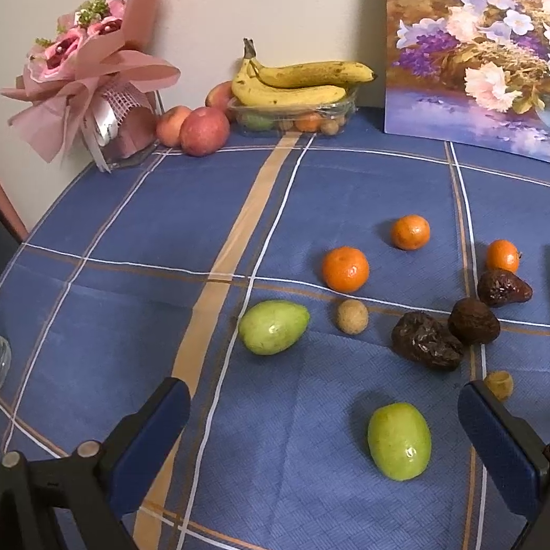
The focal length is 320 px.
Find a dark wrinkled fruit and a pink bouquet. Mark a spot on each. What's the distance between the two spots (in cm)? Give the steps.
Dark wrinkled fruit: pixel (422, 339), depth: about 21.2 cm
Pink bouquet: pixel (95, 54), depth: about 23.8 cm
Difference across the image: about 46.1 cm
Depth difference = 23.8 - 21.2 = 2.6 cm
Straight-line distance = sqrt(difference across the image^2 + depth difference^2) = sqrt(46.1^2 + 2.6^2) = 46.2 cm
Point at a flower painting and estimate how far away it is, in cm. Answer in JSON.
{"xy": [524, 45], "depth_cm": 28.0}
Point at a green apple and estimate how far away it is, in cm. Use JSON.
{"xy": [398, 431], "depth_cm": 17.1}
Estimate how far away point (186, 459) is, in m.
0.191
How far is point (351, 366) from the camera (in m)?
0.230
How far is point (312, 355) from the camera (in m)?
0.237
